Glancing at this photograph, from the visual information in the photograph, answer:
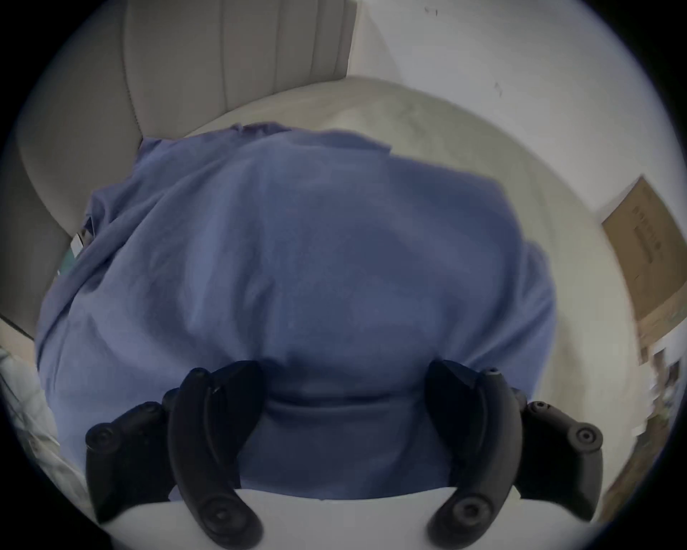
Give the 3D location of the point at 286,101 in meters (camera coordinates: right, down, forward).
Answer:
(-0.078, -0.237, 0.203)

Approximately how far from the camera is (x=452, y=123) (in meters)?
0.25

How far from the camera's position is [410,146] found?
17.1cm

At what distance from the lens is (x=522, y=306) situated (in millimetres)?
132

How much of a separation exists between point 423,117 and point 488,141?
0.470ft

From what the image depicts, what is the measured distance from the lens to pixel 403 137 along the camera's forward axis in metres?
0.18

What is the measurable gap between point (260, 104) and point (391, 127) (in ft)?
0.59

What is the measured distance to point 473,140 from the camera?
22.9 centimetres

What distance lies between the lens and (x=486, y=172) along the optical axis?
0.18 metres

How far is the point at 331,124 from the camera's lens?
0.566 feet

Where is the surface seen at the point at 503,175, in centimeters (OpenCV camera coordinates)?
(20.9, -13.2, 19.1)

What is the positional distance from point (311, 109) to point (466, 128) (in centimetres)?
27.1

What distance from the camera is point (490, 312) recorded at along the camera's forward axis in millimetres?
137

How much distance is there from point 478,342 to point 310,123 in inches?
9.94

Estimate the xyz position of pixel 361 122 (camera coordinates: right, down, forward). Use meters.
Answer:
(0.019, -0.170, 0.183)

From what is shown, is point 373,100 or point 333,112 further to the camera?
point 373,100

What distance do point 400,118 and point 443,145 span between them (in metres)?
0.07

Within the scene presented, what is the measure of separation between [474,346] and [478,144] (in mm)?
294

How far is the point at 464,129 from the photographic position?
251mm
